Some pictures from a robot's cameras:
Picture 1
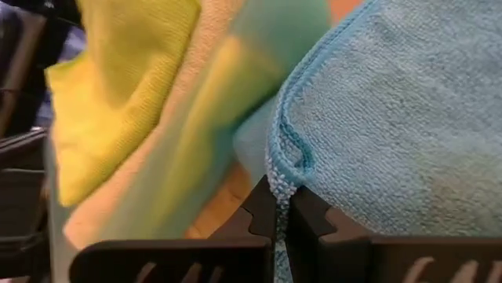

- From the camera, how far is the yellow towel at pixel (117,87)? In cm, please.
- Roughly 15.8 cm.
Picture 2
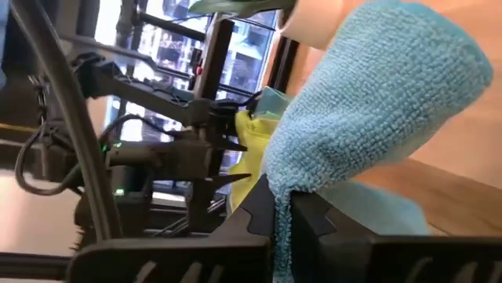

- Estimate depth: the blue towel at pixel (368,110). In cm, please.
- 8.8 cm.
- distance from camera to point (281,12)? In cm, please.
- About 43.2 cm from the camera.
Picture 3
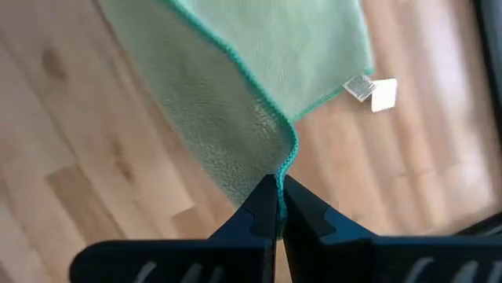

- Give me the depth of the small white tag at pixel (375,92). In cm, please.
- The camera is 31.6 cm from the small white tag at pixel (375,92).
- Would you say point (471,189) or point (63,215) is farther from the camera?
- Point (471,189) is further.
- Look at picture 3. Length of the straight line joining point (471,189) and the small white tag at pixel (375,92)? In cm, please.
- About 21.3 cm, straight-line.
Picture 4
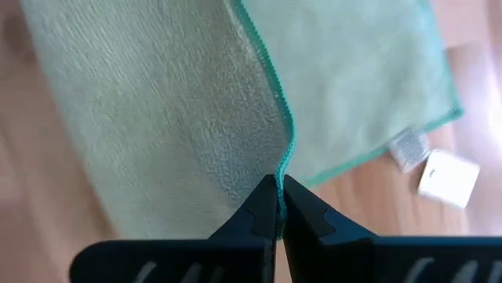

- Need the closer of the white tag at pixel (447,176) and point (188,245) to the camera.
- Point (188,245) is closer.
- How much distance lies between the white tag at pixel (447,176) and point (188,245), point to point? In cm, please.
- I'd say 23.4 cm.
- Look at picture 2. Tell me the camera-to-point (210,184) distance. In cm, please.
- Roughly 35.9 cm from the viewpoint.
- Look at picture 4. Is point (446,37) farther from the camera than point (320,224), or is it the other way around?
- Point (446,37), I'd say.
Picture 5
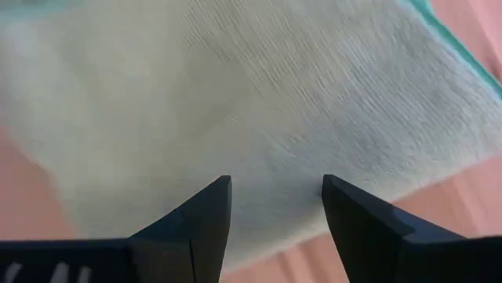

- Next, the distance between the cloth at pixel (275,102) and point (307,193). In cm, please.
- About 5.4 cm apart.
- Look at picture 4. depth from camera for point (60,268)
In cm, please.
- That's 17.5 cm.
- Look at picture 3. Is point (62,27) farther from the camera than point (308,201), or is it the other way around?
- Point (62,27) is further.
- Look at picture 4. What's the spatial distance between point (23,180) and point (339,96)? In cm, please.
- About 22.5 cm apart.
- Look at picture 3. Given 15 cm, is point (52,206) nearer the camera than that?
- nope
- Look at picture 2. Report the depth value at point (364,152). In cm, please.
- Roughly 8.8 cm.
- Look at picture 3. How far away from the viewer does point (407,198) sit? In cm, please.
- That's 34.9 cm.
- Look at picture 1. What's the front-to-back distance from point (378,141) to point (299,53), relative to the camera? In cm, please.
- Roughly 3.2 cm farther from the camera.
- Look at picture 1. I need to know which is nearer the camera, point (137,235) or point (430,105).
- Going with point (430,105).
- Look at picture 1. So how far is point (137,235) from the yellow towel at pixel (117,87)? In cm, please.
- Roughly 9.5 cm.
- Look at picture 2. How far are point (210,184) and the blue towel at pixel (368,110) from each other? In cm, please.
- I get 29.9 cm.
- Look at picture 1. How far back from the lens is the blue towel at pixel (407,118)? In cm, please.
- Maybe 11.3 cm.
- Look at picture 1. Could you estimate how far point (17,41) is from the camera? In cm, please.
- Depth: 55.2 cm.
